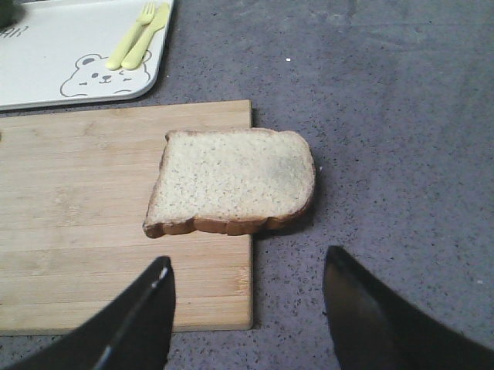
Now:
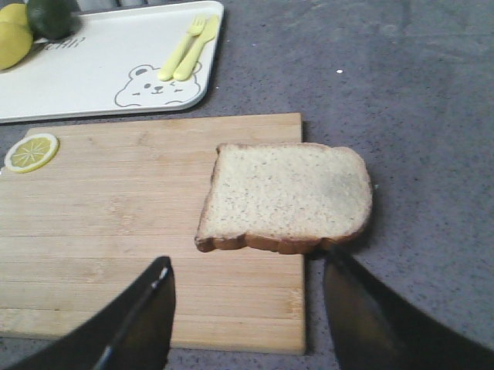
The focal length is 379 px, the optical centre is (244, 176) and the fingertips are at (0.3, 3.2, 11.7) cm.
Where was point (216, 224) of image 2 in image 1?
[165, 210]
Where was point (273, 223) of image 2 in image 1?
[221, 206]
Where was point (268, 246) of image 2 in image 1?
[216, 228]
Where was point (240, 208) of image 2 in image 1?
[189, 193]
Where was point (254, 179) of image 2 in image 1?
[203, 164]
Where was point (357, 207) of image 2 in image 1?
[301, 187]
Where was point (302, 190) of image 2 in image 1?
[249, 173]
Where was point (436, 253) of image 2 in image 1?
[374, 227]
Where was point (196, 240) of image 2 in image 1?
[144, 227]
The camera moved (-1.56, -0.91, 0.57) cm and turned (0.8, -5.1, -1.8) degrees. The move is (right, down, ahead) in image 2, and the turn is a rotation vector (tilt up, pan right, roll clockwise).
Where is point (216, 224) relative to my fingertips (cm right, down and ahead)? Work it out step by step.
Same point in image 1: (165, 210)
Lens distortion: small
Corrected for the turn = (165, 210) rotated by (-0.8, 5.1, 1.8) degrees = (198, 213)
Parallax in x = 198 − 216 = -18 px
Pixels from centre = 198 − 244 = -46 px
Depth = (focal length × move right − pixels from centre × move ahead) / parallax = (379 × (-1.56) − (-46) × 0.57) / (-18) = (-591.24 − (-26.22)) / (-18) = -565.02 / (-18) = 31.4 cm
Right of the camera = (x − centre x) × depth / focal length = (216 − 244) × 31.4 / 379 = -2.3 cm
Down from the camera = (y − centre y) × depth / focal length = (224 − 176) × 31.4 / 379 = 4.0 cm
From the fingertips = (right, down, depth) − fingertips = (-2.3, 4.0, 31.4) − (0.3, 3.2, 11.7) = (-2.6, 0.8, 19.7) cm
Between the fingers? no
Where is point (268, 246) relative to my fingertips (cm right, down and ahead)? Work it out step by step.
Same point in image 1: (216, 228)
Lens distortion: small
Corrected for the turn = (216, 228) rotated by (-0.8, 5.1, 1.8) degrees = (248, 233)
Parallax in x = 248 − 268 = -20 px
Pixels from centre = 248 − 244 = 4 px
Depth = (focal length × move right − pixels from centre × move ahead) / parallax = (379 × (-1.56) − 4 × 0.57) / (-20) = (-591.24 − 2.28) / (-20) = -593.52 / (-20) = 29.7 cm
Right of the camera = (x − centre x) × depth / focal length = (268 − 244) × 29.7 / 379 = 1.9 cm
Down from the camera = (y − centre y) × depth / focal length = (246 − 176) × 29.7 / 379 = 5.5 cm
From the fingertips = (right, down, depth) − fingertips = (1.9, 5.5, 29.7) − (0.3, 3.2, 11.7) = (1.6, 2.3, 18.0) cm
Between the fingers? no
